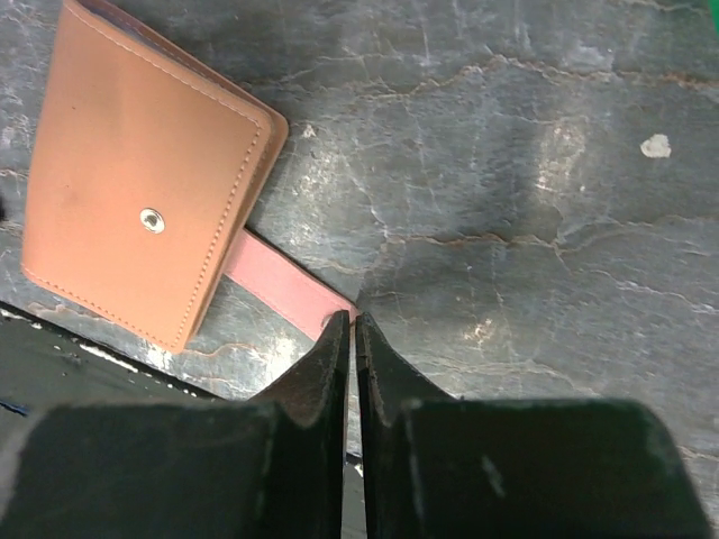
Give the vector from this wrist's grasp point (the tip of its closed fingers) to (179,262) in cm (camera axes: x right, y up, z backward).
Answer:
(-6.0, 2.1, -0.4)

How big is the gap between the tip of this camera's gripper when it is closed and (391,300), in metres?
0.02

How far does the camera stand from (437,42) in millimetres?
121

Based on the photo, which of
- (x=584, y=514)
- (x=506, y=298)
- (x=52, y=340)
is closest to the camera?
(x=584, y=514)

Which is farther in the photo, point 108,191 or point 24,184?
point 24,184

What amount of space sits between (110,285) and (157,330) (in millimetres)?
24

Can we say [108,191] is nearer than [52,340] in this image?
Yes

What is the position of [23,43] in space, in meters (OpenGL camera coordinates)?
(-0.119, 0.081, -0.155)

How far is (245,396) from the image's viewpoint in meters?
0.19

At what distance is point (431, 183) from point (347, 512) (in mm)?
156

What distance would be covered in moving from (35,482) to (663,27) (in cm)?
14.4

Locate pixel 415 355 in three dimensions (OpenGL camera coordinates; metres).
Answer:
(0.021, -0.031, -0.162)

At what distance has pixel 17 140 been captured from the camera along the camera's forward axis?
0.17 metres

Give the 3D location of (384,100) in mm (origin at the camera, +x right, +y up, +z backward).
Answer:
(8, 51, -130)

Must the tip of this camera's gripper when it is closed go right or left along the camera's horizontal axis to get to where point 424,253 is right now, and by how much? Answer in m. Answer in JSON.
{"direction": "right", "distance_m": 0.024}

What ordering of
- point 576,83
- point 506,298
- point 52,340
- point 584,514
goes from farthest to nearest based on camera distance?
point 52,340 → point 506,298 → point 576,83 → point 584,514

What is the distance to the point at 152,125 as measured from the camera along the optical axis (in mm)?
132

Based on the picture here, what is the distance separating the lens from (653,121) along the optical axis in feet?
0.38

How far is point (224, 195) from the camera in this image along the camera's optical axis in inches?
5.44

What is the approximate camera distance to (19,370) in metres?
0.23

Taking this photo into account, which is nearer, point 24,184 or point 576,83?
point 576,83

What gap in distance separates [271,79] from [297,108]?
1.2 cm

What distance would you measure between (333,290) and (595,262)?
86mm

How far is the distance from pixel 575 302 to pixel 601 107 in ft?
0.19

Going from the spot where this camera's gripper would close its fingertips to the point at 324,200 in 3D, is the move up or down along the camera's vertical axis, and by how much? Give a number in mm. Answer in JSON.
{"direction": "up", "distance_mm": 41}

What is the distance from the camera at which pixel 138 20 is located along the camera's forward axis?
0.14 meters

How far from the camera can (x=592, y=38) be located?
0.11m
